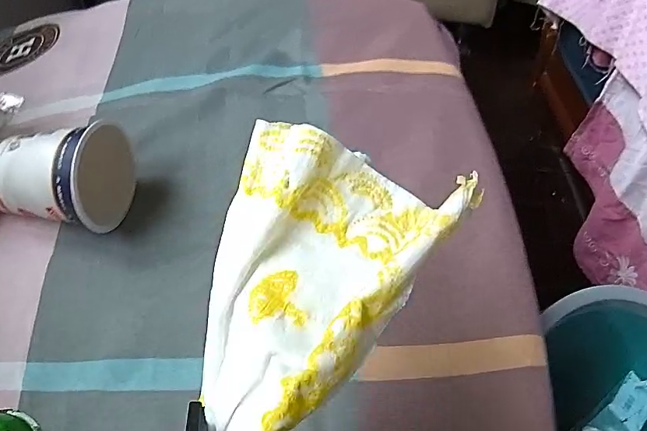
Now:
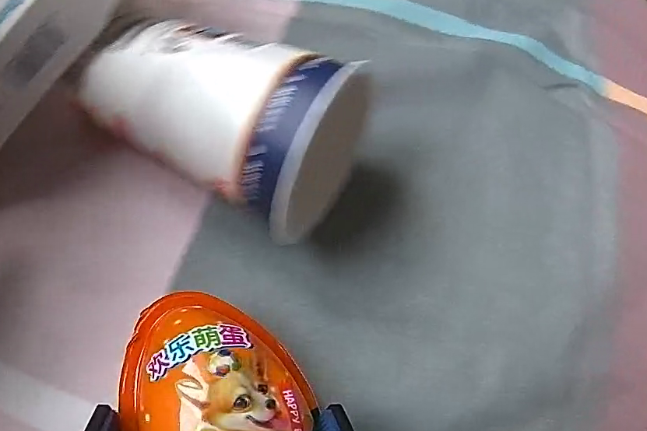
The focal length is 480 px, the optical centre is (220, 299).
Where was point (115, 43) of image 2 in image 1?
out of view
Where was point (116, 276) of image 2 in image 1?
[10, 289]
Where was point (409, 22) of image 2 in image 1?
[168, 89]
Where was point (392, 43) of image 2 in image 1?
[156, 107]
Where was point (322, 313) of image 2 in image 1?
[127, 268]
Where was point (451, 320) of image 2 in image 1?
[208, 245]
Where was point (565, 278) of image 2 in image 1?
hidden
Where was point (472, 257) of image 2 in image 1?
[217, 207]
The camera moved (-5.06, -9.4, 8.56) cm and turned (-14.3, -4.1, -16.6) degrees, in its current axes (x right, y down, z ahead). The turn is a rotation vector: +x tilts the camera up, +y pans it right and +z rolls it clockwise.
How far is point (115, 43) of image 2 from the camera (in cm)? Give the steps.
Same point in image 1: out of view, so can't triangulate
Depth by eye ≈ 14.5 cm
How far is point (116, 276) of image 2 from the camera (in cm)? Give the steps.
Same point in image 1: (10, 289)
Lens distortion: too large to triangulate
Depth by eye ≈ 17.0 cm
